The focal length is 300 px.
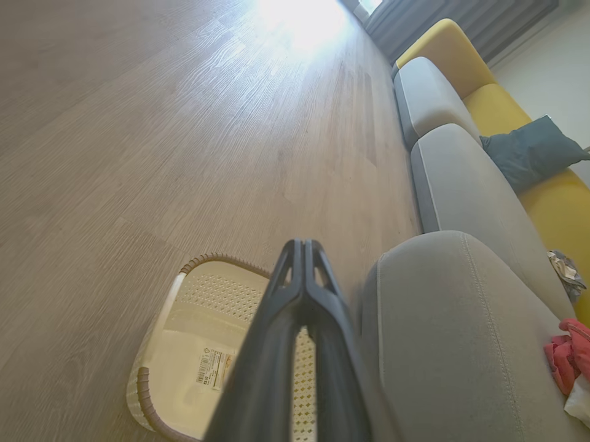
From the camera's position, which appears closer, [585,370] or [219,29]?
[585,370]

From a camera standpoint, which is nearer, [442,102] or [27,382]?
[27,382]

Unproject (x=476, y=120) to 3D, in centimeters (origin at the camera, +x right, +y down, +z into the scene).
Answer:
(140.1, -78.3, 220.9)

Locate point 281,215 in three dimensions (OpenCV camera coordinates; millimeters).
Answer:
(-36, -14, 811)

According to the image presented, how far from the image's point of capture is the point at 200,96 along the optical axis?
0.82m

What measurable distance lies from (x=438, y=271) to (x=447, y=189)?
0.82m

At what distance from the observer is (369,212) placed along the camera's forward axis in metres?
1.14

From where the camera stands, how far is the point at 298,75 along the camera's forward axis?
1.33 metres

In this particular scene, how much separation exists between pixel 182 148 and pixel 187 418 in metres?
0.53

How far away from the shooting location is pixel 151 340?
1.088 feet

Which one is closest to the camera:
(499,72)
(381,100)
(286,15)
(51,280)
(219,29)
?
(51,280)

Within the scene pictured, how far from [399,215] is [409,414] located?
0.91 meters

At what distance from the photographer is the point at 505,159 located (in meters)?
1.64

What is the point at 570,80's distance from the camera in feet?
6.81

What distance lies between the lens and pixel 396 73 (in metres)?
2.52

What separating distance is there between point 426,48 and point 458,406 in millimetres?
2732

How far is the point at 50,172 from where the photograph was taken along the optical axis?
0.49 m

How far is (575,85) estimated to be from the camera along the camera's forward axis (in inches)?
79.62

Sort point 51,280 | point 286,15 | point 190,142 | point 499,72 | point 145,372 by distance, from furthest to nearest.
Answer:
1. point 499,72
2. point 286,15
3. point 190,142
4. point 51,280
5. point 145,372

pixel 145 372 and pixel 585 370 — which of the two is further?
pixel 585 370

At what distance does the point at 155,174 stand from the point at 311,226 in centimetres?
43.2

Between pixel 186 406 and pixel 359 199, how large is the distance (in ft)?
2.88

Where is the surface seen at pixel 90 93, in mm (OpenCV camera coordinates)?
(-416, -261, 612)
